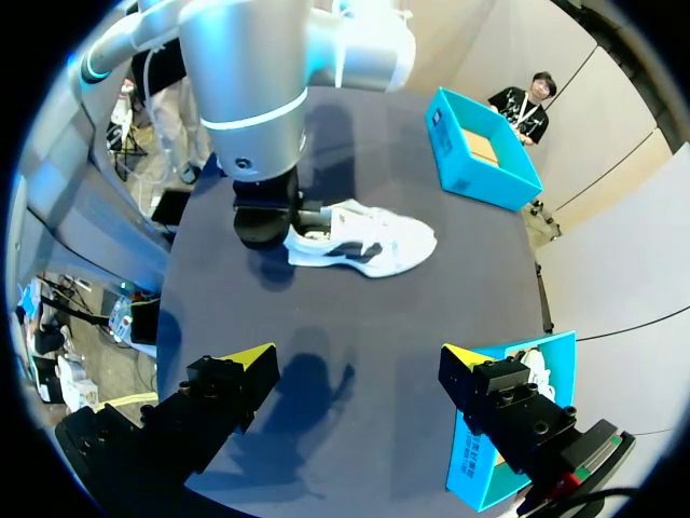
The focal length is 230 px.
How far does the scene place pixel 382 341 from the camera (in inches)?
16.13

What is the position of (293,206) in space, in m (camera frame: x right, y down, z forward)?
(-0.085, -0.076, 0.279)

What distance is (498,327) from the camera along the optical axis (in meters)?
0.467

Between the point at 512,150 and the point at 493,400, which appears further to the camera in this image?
the point at 512,150

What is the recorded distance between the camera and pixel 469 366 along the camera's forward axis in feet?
0.284

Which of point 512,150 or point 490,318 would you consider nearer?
point 490,318

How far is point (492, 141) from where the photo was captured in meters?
0.694

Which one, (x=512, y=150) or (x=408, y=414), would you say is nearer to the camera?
(x=408, y=414)

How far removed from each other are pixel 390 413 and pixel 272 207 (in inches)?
15.98

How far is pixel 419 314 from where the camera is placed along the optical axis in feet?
1.447

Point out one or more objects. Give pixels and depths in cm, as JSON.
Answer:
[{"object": "table", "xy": [430, 314], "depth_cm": 44.5}, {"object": "shoe", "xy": [361, 242], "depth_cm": 36.5}]

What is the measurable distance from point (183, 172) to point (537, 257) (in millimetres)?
2825

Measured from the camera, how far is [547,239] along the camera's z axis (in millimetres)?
1786

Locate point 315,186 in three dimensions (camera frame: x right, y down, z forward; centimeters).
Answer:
(-10.1, -18.1, 49.0)

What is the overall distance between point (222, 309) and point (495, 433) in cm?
44.2

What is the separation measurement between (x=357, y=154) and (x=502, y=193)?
0.424 m

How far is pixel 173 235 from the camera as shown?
32.27 inches

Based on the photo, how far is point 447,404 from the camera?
1.277ft
